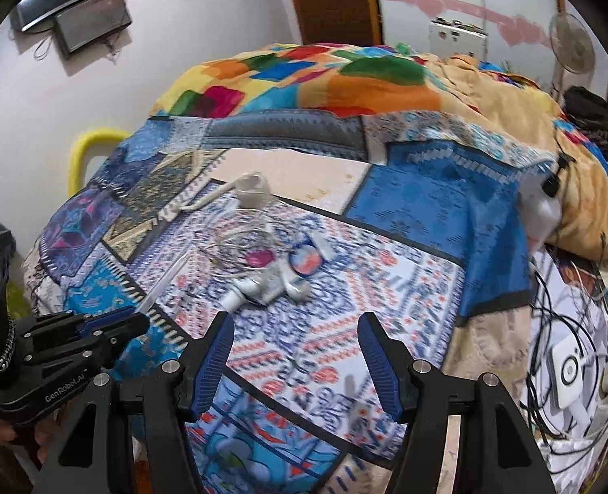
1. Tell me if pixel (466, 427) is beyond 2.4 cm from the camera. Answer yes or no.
yes
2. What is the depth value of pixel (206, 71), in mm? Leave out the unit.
570
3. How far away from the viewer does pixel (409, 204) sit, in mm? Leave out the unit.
235
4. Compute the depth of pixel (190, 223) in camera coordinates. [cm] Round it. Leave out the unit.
28
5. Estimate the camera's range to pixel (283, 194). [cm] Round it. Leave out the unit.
27
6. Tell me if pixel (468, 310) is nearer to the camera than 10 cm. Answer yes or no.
no
